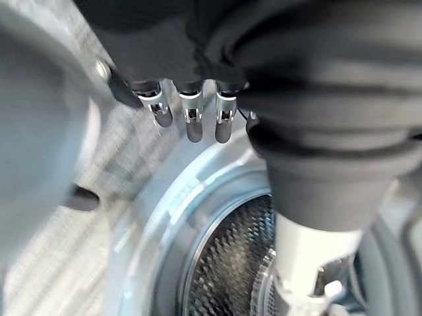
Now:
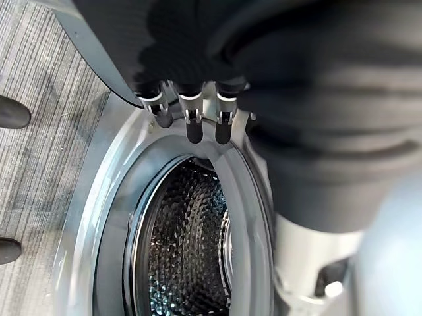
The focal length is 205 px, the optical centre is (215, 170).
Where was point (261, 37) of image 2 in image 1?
on the gripper
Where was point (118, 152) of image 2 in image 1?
[211, 160]
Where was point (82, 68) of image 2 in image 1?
hidden
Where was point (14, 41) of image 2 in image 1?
hidden
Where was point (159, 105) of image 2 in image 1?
on the gripper
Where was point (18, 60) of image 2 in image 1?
hidden
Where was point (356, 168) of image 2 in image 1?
on the gripper
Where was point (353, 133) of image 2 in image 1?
on the gripper
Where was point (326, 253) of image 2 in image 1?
on the gripper
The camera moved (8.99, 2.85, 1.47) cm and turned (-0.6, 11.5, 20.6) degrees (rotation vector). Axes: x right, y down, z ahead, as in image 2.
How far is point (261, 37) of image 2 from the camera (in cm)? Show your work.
Match in image 1: it moves with the camera, so can't triangulate
Depth by eye ~ 5.0 cm
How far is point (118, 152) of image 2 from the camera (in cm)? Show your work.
Match in image 1: (211, 160)
Lens distortion: small
With the camera's turn undone = (211, 160) rotated by (0.6, -11.5, -20.6) degrees = (166, 167)
Disparity in x = 166 - 118 = 48 px
Pixels from centre = 166 - 215 = -49 px
Depth = (focal length * move right - pixels from centre * move ahead) / disparity = (205 * 8.99 - (-49) * 1.47) / 48 = (1842.95 - (-72.03)) / 48 = 1914.98 / 48 = 39.9 cm
